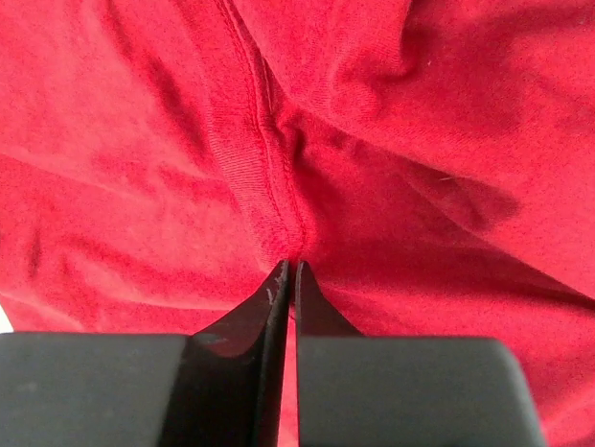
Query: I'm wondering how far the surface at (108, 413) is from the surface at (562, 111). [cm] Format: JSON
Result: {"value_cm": 13}
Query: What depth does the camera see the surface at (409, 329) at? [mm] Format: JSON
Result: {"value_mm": 159}
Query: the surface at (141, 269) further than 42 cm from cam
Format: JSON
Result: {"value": false}
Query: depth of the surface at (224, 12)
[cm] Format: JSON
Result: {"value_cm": 13}
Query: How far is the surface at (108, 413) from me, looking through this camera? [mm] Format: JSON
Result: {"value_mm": 30}
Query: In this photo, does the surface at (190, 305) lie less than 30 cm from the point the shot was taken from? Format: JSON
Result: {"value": true}
